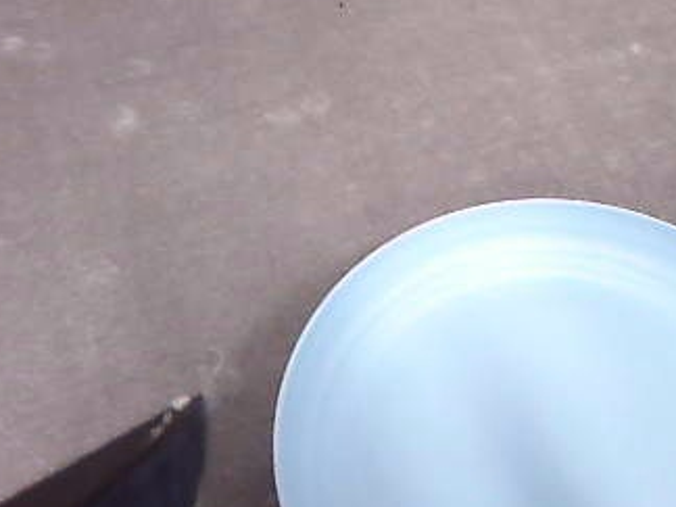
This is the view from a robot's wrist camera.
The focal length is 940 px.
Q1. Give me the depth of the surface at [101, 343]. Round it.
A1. approximately 15 inches

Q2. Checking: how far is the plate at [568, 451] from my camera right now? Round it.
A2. approximately 13 inches

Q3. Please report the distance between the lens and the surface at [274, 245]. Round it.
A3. approximately 16 inches

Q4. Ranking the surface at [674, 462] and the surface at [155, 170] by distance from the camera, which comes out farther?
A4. the surface at [155, 170]

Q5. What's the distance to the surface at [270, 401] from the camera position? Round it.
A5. approximately 14 inches

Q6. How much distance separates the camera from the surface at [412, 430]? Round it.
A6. approximately 13 inches

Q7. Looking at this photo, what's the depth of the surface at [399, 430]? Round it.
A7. approximately 13 inches

